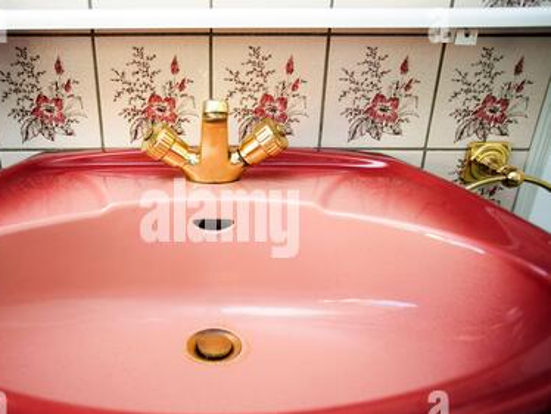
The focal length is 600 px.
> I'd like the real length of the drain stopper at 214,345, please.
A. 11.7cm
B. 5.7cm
B
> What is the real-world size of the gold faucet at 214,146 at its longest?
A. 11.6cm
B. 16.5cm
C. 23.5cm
B
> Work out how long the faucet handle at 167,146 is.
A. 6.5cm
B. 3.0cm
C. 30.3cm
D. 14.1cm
A
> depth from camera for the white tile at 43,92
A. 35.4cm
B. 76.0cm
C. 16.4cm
B
